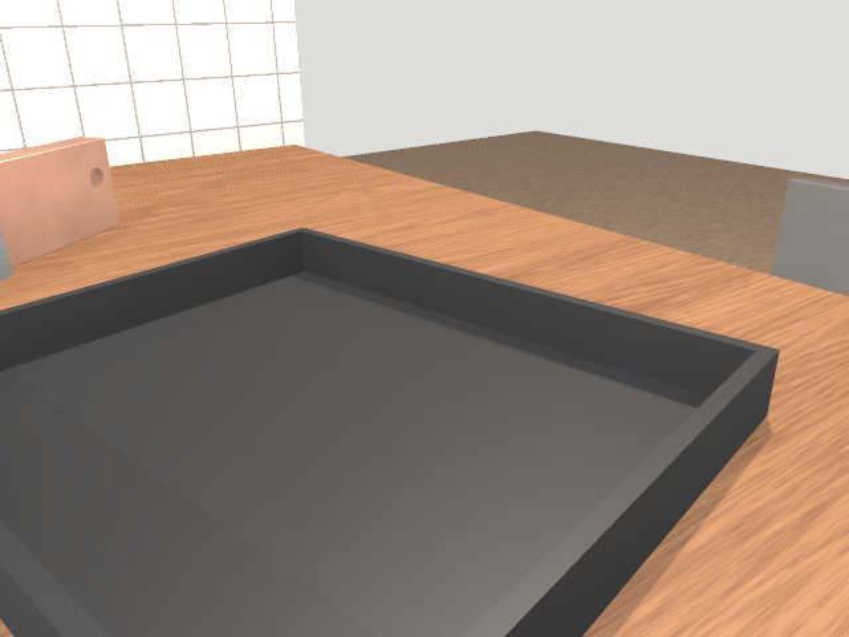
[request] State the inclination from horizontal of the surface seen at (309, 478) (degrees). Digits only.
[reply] 0
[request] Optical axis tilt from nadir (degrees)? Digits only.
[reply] 67
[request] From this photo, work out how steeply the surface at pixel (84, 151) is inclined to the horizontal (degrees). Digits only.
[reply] 90
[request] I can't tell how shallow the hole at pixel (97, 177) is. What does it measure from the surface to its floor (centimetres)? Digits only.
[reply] 0.5
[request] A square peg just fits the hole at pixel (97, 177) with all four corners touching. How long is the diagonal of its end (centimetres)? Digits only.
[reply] 1.3
